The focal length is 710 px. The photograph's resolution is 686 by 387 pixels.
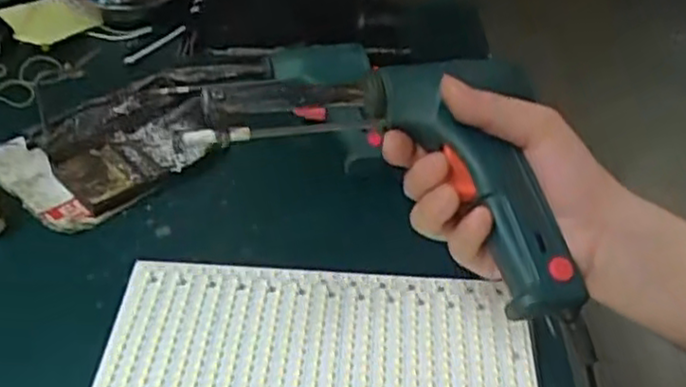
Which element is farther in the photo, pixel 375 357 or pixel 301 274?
pixel 301 274

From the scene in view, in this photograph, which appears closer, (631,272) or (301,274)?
(631,272)

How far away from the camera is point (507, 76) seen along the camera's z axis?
37.1cm

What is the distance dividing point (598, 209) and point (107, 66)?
454mm

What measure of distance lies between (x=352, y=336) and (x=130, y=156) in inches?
9.40

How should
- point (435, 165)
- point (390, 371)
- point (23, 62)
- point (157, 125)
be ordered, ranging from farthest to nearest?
point (23, 62)
point (157, 125)
point (390, 371)
point (435, 165)

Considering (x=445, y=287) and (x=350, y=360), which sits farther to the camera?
(x=445, y=287)

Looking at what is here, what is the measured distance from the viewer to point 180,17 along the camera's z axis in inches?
26.30

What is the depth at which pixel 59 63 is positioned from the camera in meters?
0.628

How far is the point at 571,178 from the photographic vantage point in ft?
1.182

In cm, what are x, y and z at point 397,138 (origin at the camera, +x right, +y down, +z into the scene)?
(2.8, -2.9, 36.6)

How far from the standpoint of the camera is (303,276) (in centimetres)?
43.5

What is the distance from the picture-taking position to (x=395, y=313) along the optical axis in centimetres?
41.8

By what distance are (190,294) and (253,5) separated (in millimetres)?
320

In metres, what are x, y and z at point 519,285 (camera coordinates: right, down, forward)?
(0.084, 0.044, 0.337)

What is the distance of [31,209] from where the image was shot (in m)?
0.500

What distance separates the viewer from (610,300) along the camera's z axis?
367 millimetres

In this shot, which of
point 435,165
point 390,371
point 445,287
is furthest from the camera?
point 445,287

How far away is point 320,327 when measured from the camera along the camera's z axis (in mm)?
410

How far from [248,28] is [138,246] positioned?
0.268m

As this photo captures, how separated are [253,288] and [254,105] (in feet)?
0.418

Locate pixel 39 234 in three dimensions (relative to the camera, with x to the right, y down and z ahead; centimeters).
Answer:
(-20.8, 2.8, 48.6)

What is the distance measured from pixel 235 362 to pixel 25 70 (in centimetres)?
36.5
